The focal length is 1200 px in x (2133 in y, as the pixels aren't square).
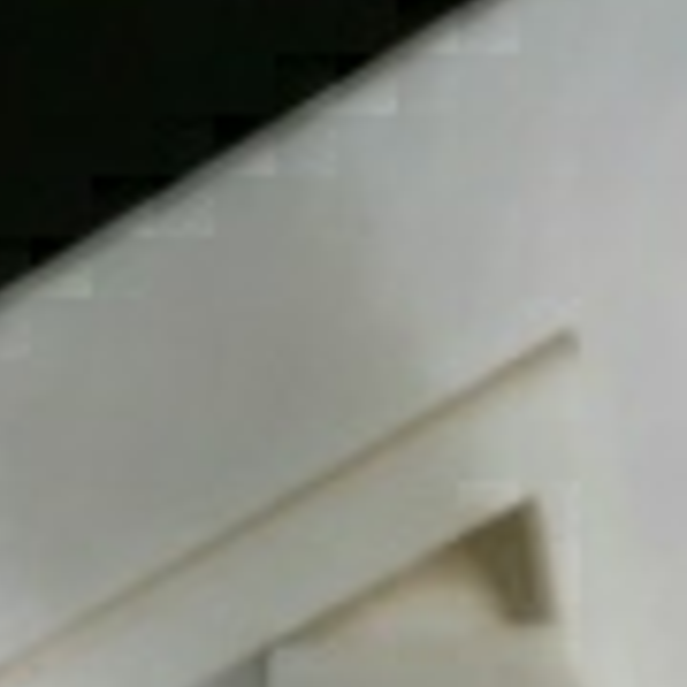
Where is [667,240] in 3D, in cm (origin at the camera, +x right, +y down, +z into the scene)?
(3.3, -0.6, 12.4)

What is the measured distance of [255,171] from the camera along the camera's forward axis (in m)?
0.123

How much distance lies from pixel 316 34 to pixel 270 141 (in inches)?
1.08

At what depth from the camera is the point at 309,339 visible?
0.125 metres

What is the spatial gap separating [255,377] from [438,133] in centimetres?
2.3

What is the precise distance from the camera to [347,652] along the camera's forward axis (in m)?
0.127

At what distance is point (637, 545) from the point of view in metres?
0.127

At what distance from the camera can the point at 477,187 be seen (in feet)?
0.406

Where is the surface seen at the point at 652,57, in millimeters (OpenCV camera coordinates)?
(31, -16, 123)

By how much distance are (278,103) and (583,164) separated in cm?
4.2

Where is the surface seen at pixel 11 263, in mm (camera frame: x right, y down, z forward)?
(-42, -6, 150)

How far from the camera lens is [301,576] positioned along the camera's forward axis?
127 millimetres

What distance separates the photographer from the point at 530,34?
12.2 cm

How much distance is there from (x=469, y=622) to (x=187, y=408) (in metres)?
0.033

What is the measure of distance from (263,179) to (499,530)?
33 mm

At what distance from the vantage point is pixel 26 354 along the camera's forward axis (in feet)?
0.405

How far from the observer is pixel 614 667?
12.8 centimetres
